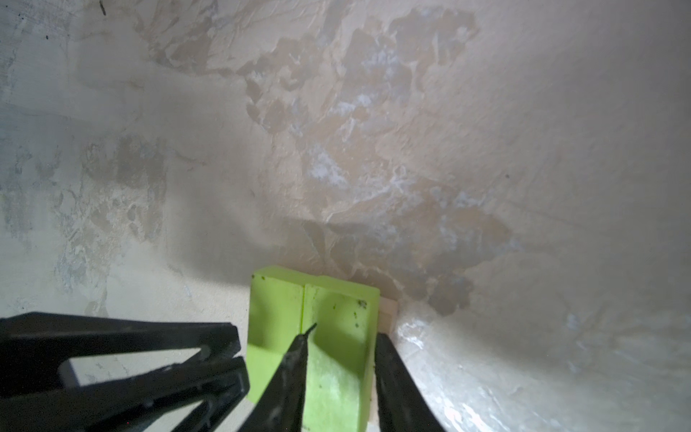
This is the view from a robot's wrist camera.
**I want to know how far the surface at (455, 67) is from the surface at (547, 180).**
5.7 cm.

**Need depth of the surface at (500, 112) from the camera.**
9.9 cm.

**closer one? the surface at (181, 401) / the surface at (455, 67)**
The surface at (181, 401).

